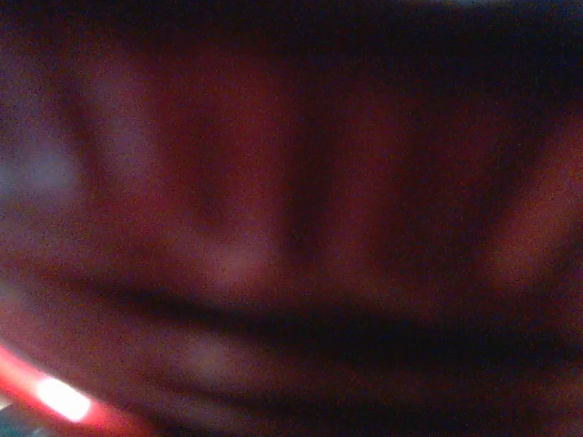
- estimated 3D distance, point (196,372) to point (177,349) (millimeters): 4
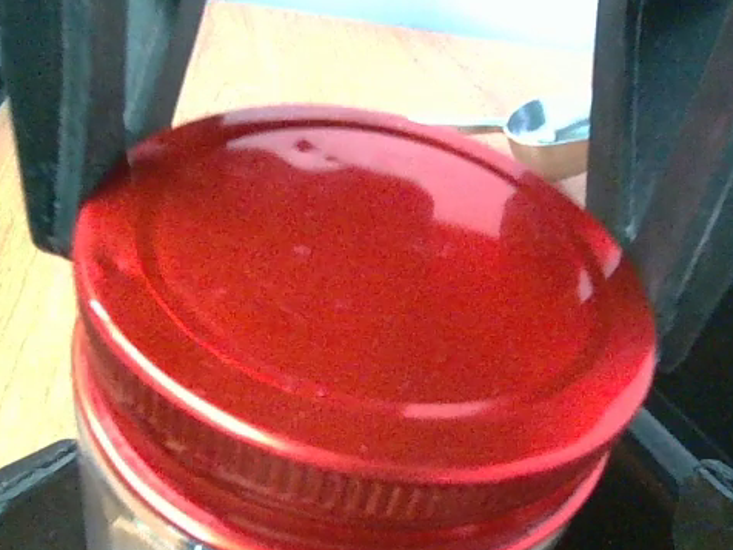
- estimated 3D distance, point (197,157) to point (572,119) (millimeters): 327
